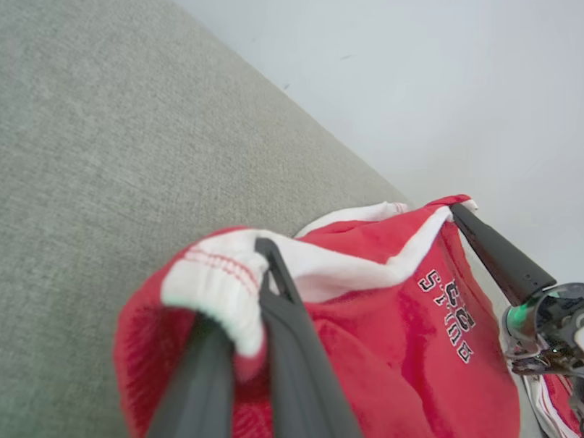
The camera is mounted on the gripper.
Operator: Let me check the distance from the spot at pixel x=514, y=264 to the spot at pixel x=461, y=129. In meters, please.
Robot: It comes to 0.470 m.
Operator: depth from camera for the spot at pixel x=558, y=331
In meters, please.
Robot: Its depth is about 0.222 m.
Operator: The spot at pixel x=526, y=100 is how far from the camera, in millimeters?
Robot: The spot at pixel x=526, y=100 sits about 621 mm away.
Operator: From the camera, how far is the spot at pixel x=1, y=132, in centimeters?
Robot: The depth is 9.3 cm.
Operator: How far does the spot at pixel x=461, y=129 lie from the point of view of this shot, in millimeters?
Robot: Approximately 660 mm.
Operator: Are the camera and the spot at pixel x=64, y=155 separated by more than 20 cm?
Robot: no
